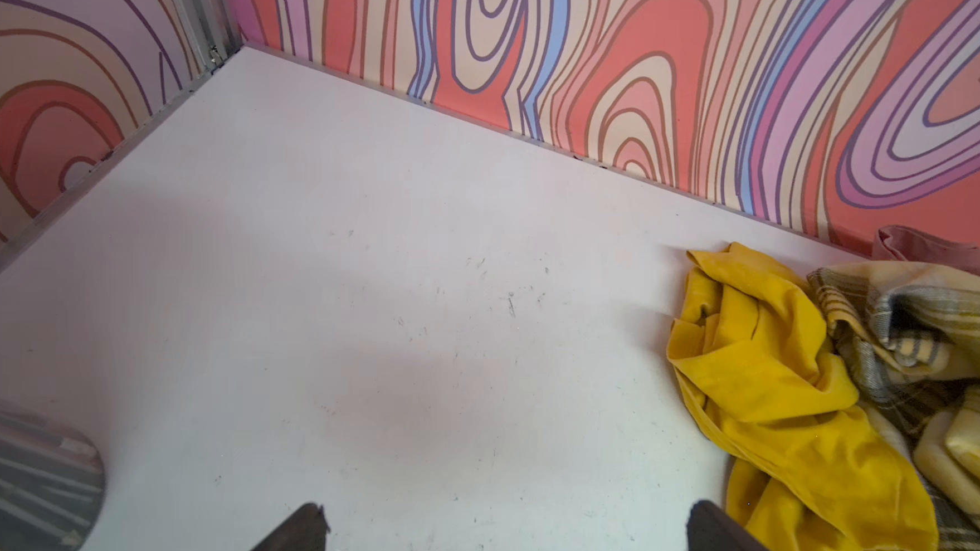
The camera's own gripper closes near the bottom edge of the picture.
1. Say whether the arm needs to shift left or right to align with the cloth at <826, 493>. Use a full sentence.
To line up with the cloth at <826, 493>, the gripper must shift right.
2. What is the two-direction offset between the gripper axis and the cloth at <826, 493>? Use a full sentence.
The sideways and vertical offset from the gripper's axis to the cloth at <826, 493> is 20.1 cm to the right and 10.9 cm down.
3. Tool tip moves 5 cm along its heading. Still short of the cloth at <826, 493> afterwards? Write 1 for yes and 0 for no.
1
